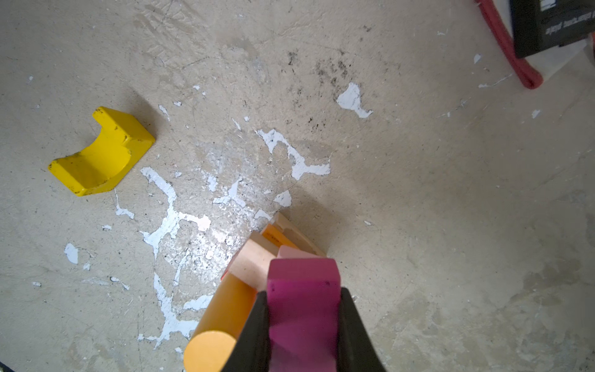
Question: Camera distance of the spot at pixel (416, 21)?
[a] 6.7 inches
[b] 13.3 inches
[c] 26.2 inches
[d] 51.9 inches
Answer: a

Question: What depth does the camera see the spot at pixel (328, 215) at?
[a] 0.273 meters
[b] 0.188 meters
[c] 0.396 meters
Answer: b

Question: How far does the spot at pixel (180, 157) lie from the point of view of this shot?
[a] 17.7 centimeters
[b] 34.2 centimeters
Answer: a

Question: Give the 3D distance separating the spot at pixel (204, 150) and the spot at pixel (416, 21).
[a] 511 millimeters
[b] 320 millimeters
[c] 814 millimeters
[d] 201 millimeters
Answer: d

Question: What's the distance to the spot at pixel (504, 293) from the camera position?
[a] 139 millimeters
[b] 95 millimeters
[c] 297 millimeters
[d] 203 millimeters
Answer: d

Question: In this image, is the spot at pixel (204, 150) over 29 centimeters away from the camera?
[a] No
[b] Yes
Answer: a

